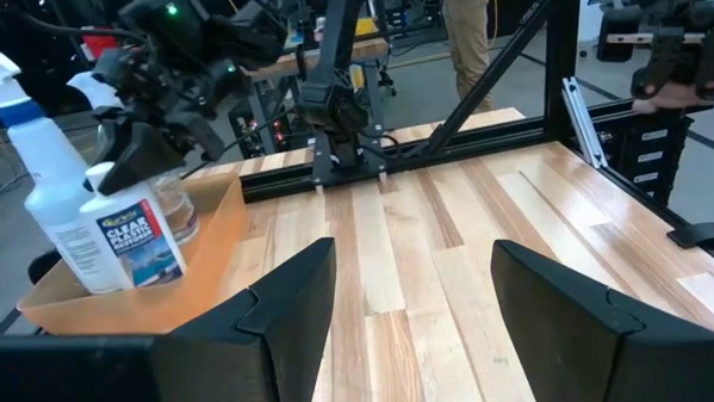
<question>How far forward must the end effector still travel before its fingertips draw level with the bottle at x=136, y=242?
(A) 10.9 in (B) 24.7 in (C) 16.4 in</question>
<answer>(A) 10.9 in</answer>
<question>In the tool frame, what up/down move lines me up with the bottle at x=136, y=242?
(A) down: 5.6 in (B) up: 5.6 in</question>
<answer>(A) down: 5.6 in</answer>
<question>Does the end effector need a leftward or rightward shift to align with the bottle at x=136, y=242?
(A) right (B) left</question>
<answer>(B) left</answer>
